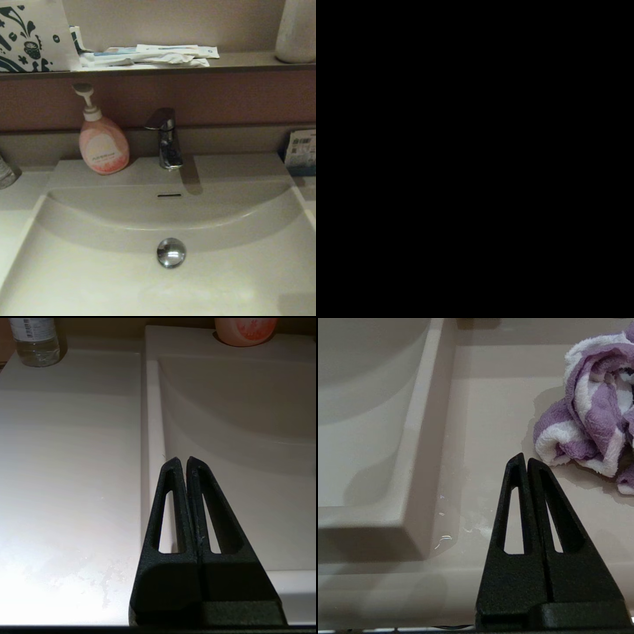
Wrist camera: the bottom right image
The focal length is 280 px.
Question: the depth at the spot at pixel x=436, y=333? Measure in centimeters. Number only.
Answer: 30.9

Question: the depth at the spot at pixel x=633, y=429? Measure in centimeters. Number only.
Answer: 20.9

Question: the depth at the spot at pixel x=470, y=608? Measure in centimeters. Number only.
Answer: 21.4

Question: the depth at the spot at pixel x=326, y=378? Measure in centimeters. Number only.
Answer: 45.6

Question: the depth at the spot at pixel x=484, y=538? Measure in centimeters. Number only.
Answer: 23.3

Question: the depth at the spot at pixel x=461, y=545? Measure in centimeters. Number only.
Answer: 23.2

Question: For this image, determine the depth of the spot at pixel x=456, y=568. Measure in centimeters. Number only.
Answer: 22.1

